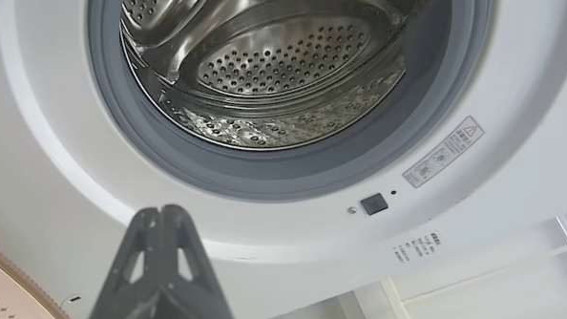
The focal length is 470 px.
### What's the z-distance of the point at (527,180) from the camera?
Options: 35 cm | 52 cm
52 cm

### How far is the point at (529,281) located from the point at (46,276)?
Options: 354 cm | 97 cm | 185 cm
185 cm

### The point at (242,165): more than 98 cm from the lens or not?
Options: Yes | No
No

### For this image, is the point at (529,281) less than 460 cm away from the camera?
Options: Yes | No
Yes

